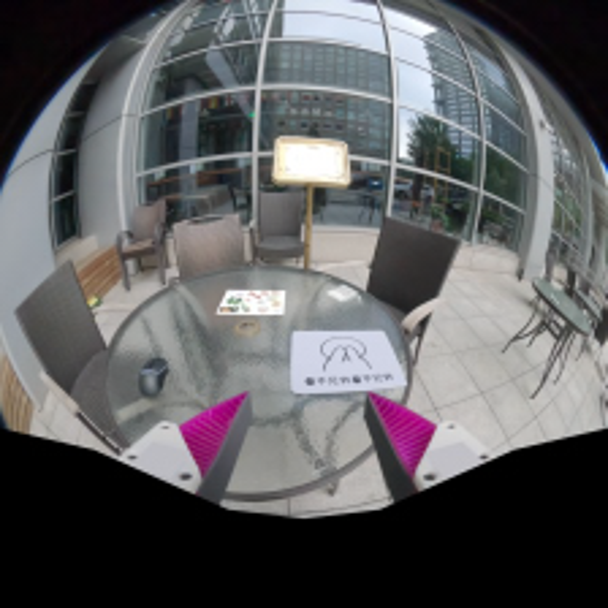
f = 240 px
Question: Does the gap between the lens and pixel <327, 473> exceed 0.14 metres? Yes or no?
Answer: yes

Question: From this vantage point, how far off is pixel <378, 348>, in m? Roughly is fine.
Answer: 0.60

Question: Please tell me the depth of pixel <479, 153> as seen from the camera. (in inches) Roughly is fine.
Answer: 92

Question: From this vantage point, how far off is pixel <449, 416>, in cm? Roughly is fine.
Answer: 115

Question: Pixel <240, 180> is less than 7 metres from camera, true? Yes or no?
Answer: yes

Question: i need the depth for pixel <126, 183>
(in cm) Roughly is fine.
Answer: 215

